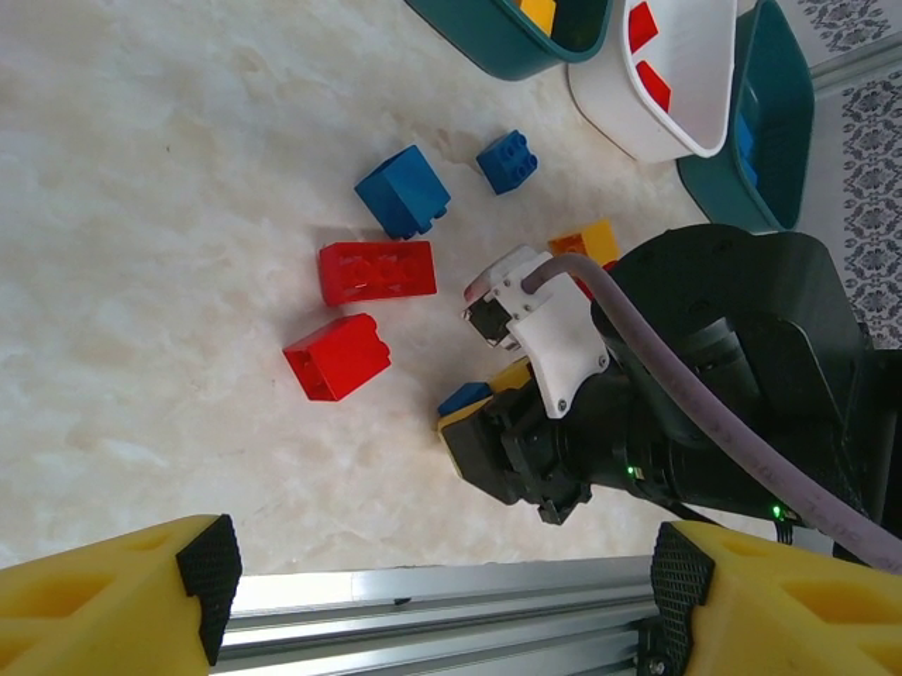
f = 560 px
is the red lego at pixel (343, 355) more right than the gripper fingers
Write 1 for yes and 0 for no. 0
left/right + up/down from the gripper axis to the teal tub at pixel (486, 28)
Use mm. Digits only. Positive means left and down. (-26, -98)
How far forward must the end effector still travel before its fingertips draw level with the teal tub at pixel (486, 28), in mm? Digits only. 339
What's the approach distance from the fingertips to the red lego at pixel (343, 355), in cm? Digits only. 17.9
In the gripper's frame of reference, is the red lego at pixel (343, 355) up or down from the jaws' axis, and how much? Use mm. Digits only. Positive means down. 57
